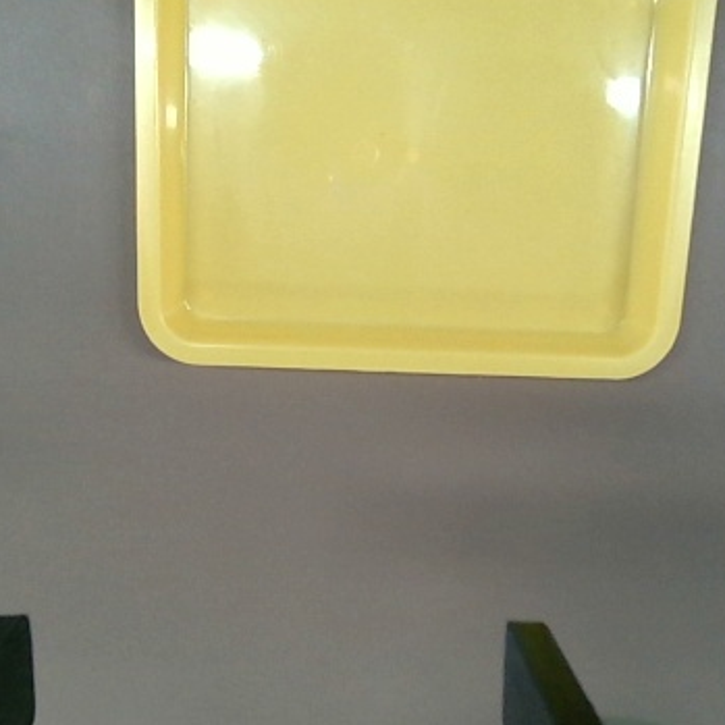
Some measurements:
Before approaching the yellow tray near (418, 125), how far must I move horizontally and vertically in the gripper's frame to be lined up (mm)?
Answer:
Right 69 mm / up 156 mm.
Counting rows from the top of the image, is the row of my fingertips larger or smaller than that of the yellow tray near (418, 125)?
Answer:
Larger.
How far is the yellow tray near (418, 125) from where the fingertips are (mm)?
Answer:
393 mm.
